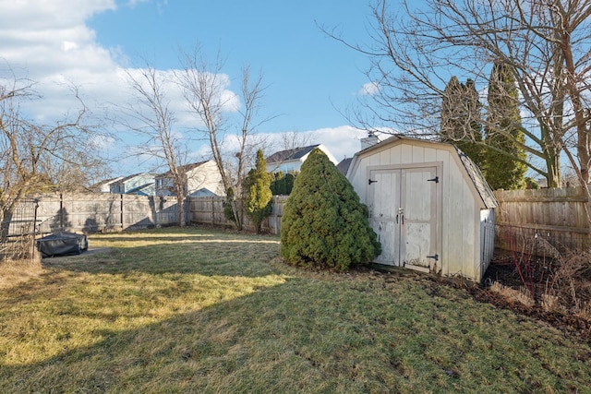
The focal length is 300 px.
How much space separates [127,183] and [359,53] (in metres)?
29.8

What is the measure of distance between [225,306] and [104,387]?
5.57 ft

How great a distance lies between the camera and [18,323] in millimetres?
3053

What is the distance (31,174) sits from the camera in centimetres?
537

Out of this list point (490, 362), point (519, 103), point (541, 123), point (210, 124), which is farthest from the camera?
point (210, 124)

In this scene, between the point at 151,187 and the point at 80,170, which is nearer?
the point at 80,170

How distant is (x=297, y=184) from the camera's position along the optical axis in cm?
627

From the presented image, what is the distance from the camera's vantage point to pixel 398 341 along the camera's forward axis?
9.48ft

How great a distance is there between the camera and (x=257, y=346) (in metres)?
2.73

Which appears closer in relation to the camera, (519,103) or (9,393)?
(9,393)

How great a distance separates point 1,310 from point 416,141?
246 inches

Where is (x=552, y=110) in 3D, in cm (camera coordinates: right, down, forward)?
(352, -119, 406)

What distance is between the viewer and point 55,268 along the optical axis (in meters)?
5.61

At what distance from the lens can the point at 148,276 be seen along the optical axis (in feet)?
16.7

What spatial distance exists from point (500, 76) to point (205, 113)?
42.1 feet

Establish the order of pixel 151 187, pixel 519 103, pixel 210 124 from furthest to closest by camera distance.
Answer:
pixel 151 187 > pixel 210 124 > pixel 519 103

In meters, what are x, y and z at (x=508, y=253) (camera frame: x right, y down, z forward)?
(4.38, 1.16, 6.10)

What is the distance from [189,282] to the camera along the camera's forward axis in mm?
4688

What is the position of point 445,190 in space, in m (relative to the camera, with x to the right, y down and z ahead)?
(2.55, -0.11, 5.05)

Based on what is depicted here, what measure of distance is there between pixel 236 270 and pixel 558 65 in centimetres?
620

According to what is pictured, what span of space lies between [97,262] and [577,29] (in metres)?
9.48

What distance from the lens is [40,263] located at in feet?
18.8

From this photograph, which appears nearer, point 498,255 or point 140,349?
point 140,349
